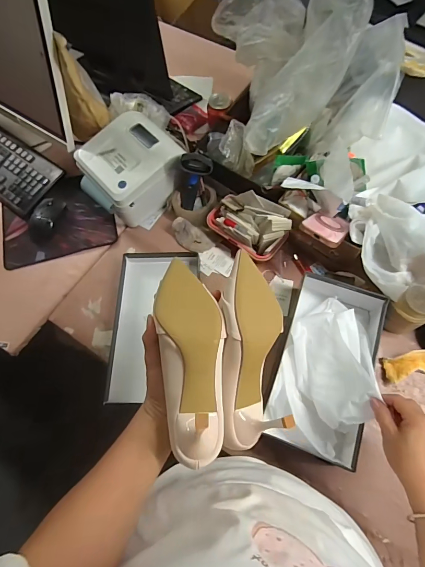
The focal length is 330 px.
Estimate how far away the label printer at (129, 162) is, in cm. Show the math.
Opposite edges: (76, 149), (156, 216)
True size ~ 23.4 cm
Size in the image = sqrt((156 - 76)**2 + (216 - 149)**2) = 104 px
Depth = focal length * true size / size in the image = 330 * 23.4 / 104 = 74.2 cm
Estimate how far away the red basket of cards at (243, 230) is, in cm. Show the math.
Opposite edges: (220, 199), (283, 242)
True size ~ 15.7 cm
Size in the image = sqrt((283 - 220)**2 + (242 - 199)**2) = 76 px
Depth = focal length * true size / size in the image = 330 * 15.7 / 76 = 68.2 cm
